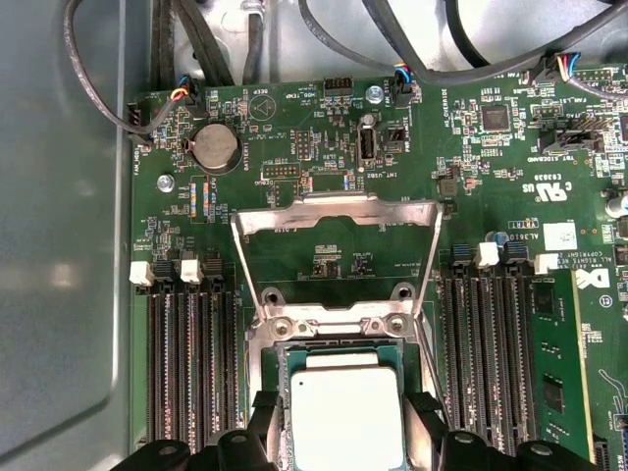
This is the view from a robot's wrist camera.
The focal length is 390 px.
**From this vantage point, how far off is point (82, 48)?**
about 14.7 cm

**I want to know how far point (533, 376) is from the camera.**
about 15.2 cm

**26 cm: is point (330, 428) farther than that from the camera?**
no

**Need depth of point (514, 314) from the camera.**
about 15.5 cm

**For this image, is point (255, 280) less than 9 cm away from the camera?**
no

